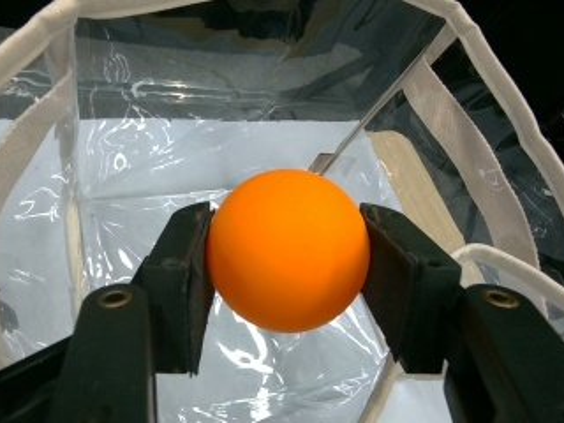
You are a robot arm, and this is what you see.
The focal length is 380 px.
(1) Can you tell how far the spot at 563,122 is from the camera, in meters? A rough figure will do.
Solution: 1.57
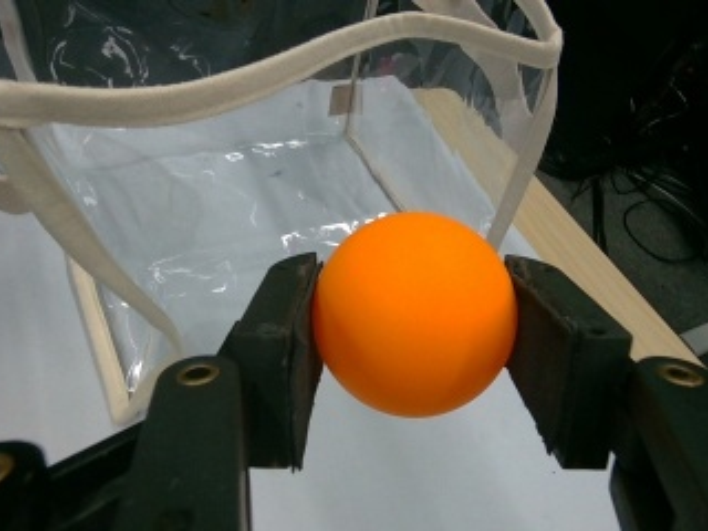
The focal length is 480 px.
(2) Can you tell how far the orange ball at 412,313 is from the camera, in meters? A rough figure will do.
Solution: 0.08
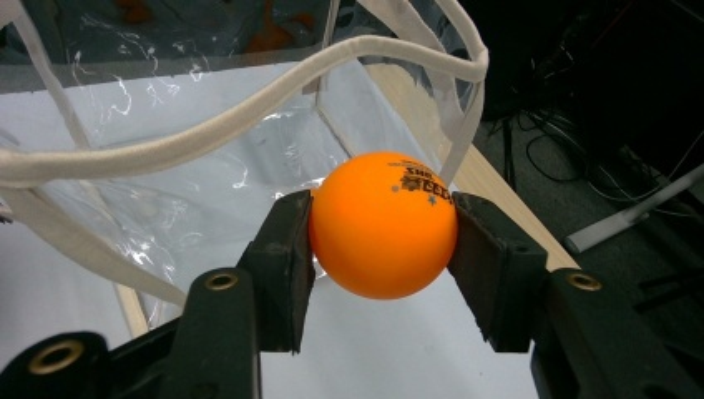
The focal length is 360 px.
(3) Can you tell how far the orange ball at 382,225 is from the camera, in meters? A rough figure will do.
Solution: 0.08
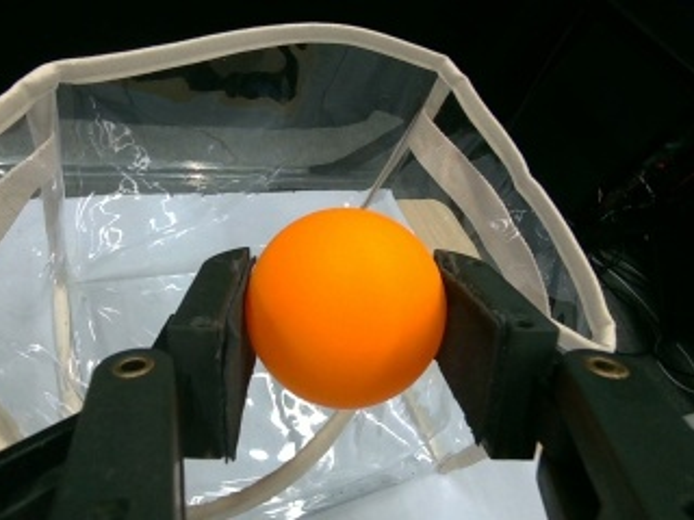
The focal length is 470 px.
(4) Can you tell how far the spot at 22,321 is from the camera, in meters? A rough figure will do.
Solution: 0.31
